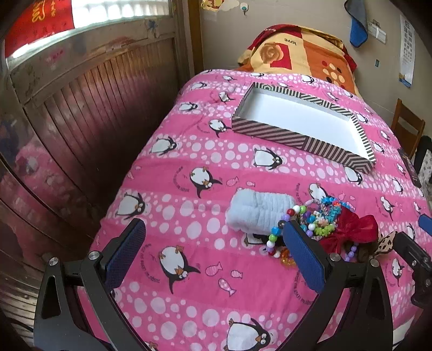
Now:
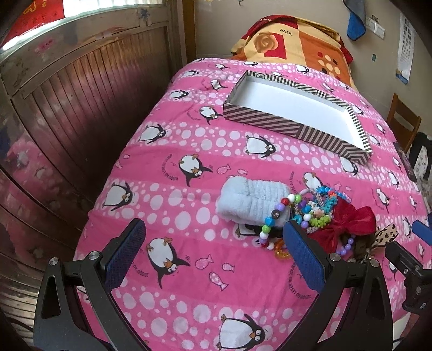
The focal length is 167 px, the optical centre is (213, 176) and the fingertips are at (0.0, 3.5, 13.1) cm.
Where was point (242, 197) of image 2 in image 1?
[251, 209]
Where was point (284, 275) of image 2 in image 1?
[289, 282]
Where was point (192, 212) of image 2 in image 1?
[203, 222]
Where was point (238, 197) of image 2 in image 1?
[246, 209]
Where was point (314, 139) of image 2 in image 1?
[319, 151]
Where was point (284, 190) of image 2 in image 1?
[290, 202]
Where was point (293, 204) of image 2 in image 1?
[299, 215]
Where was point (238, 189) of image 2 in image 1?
[247, 201]
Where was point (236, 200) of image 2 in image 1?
[244, 212]
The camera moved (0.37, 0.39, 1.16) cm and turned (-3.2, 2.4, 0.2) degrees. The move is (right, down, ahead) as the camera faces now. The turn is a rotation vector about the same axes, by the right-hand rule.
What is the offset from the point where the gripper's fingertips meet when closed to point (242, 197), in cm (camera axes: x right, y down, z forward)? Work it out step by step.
In image 1: (251, 209)
Lens distortion: small
Corrected for the turn = (251, 209) rotated by (3.2, -2.4, -0.2) degrees = (243, 199)
Disparity in y = 199 − 197 = 2 px, too small to triangulate
Depth by eye ≈ 16.8 cm
Right of the camera = (x − centre x) × depth / focal length = (242 − 213) × 16.8 / 167 = 2.9 cm
Down from the camera = (y − centre y) × depth / focal length = (197 − 176) × 16.8 / 167 = 2.1 cm
From the fingertips = (right, down, depth) − fingertips = (2.9, 2.1, 16.8) − (0.0, 3.5, 13.1) = (2.9, -1.4, 3.7) cm
Between the fingers? no
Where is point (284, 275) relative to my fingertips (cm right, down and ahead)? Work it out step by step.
In image 1: (289, 282)
Lens distortion: too large to triangulate
Depth by eye ≈ 15.4 cm
Right of the camera ≈ 8.0 cm
Down from the camera ≈ 11.3 cm
From the fingertips = (right, down, depth) − fingertips = (8.0, 11.3, 15.4) − (0.0, 3.5, 13.1) = (8.0, 7.8, 2.3) cm
Between the fingers? no
